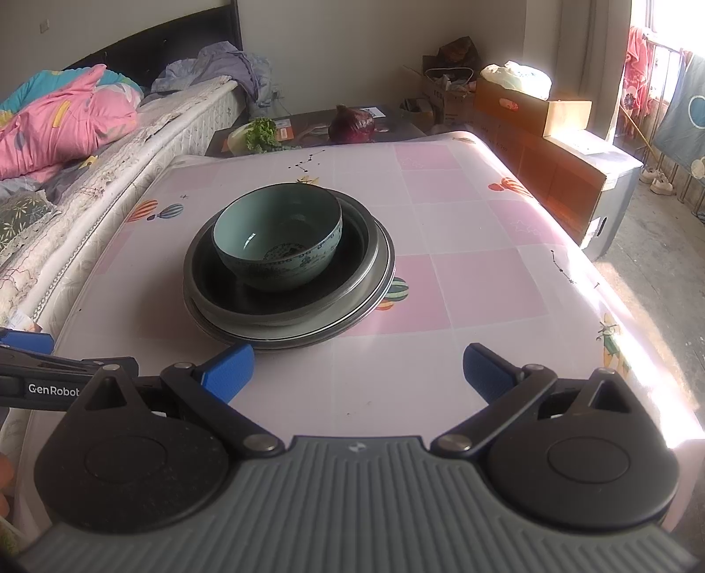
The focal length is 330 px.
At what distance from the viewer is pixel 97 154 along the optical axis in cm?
60.8

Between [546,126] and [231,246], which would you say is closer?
[231,246]

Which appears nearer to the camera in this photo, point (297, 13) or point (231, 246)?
point (231, 246)

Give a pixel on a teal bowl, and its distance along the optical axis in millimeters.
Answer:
(280, 238), 321 millimeters

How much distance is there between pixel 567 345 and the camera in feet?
0.805

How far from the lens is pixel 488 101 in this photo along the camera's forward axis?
0.940 m

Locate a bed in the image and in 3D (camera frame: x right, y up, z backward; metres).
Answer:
(89, 146), at (-0.710, 0.325, -0.610)

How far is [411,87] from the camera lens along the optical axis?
1.730 meters

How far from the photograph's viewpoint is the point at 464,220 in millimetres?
385

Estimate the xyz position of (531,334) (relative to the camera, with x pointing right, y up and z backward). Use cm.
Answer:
(15.4, -5.8, -25.9)

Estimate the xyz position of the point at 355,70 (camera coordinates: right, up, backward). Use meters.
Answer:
(-0.010, 1.142, -1.651)

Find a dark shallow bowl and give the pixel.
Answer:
(229,282)

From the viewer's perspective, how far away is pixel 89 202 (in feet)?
1.450

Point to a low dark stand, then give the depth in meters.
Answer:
(308, 124), 0.830 meters

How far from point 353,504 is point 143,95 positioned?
163.4 centimetres

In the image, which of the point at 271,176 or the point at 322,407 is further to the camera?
the point at 271,176

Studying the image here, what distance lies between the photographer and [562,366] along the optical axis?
232mm

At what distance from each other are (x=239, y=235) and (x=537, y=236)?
13.26 inches

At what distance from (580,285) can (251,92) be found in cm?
155.3

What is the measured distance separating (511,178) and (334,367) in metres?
0.428

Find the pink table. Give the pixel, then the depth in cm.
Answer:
[461, 229], 37.2 cm

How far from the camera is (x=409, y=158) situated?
0.517m
